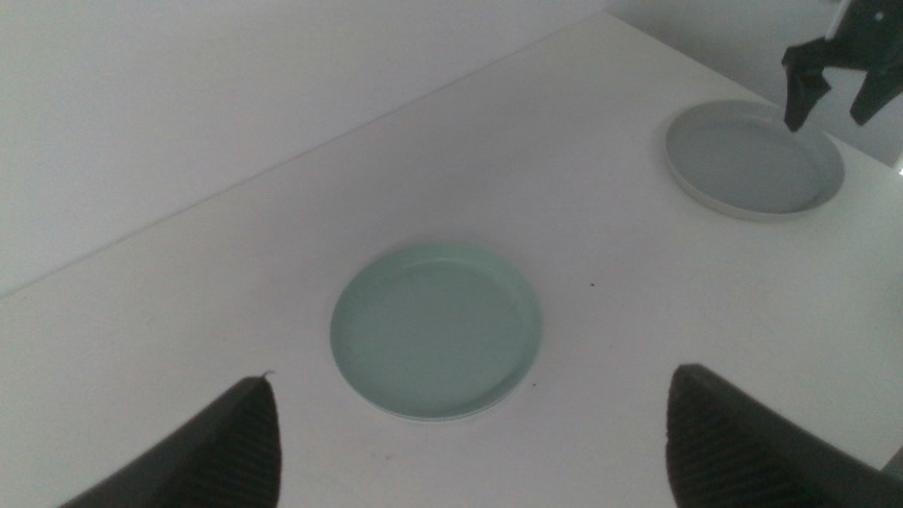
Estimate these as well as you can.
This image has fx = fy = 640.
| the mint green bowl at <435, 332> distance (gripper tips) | 45.0 cm |
